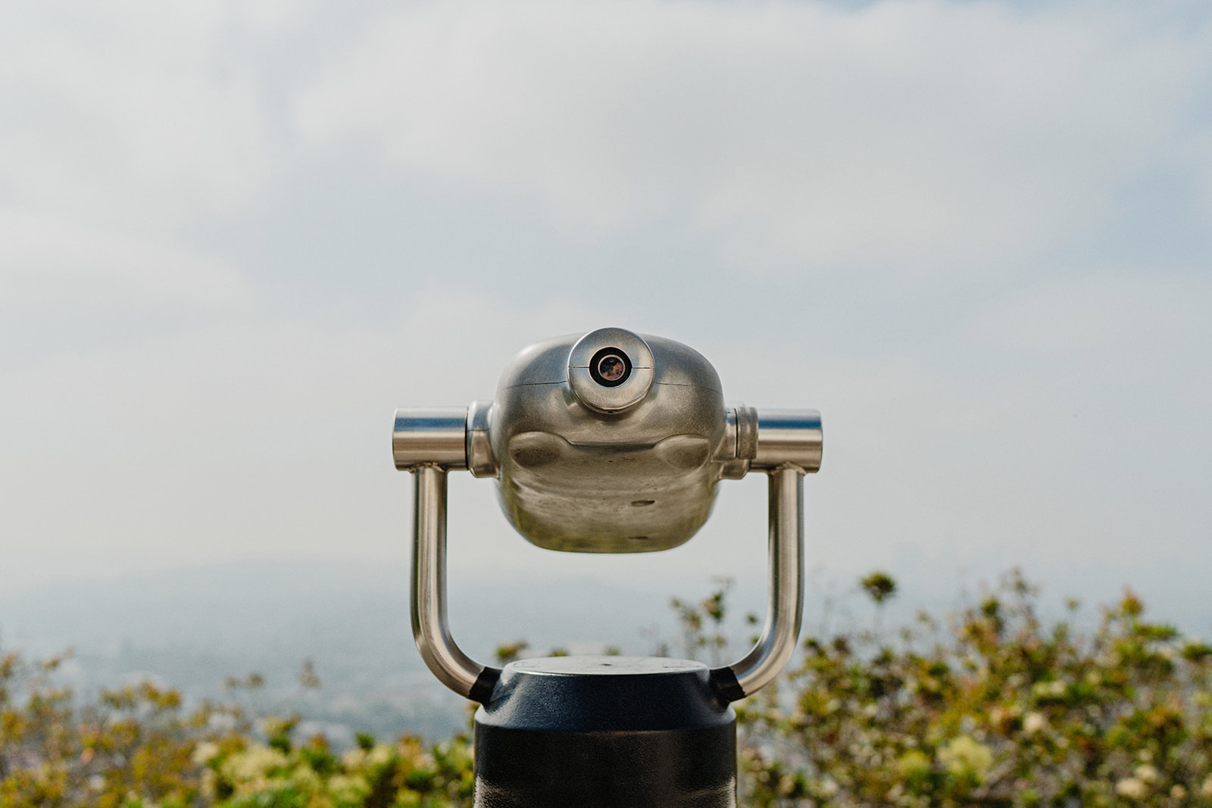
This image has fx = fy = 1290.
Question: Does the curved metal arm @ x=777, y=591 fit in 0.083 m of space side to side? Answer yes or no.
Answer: yes

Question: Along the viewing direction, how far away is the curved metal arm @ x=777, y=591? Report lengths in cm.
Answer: 144.1 cm

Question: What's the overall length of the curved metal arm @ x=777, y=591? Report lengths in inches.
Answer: 10.2 in

